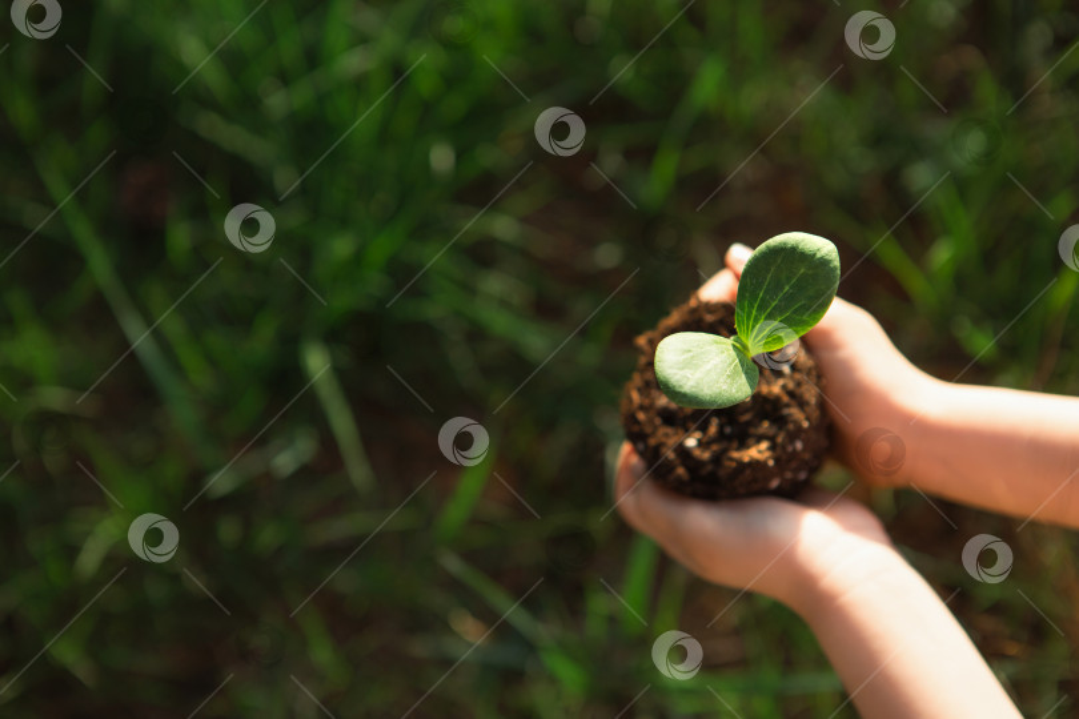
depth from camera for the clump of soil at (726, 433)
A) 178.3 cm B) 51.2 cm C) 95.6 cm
B) 51.2 cm
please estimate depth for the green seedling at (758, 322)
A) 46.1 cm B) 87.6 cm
A) 46.1 cm
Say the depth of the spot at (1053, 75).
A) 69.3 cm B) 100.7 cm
A) 69.3 cm
